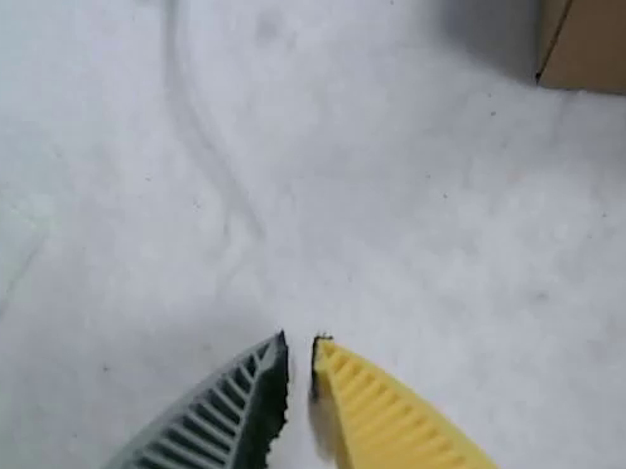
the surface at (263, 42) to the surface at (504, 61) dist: 9.3 centimeters
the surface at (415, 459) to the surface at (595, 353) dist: 11.2 centimeters
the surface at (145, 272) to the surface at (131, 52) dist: 9.1 centimeters
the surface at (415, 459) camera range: 9.4 centimeters
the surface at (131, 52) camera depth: 23.0 centimeters
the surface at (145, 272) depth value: 20.2 centimeters
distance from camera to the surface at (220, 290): 19.8 centimeters
